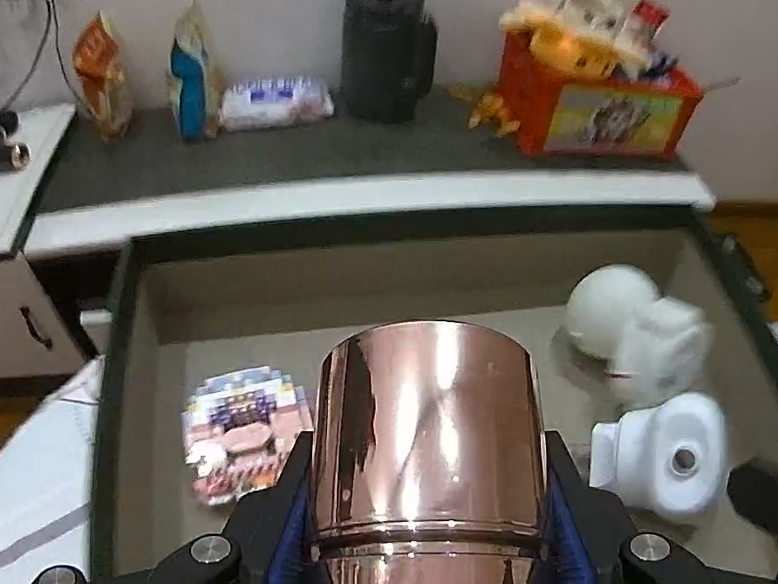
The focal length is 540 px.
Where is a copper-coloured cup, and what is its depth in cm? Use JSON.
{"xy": [429, 483], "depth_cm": 8.0}
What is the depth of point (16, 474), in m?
0.186
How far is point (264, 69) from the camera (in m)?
0.895
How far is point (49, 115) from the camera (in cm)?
78.9
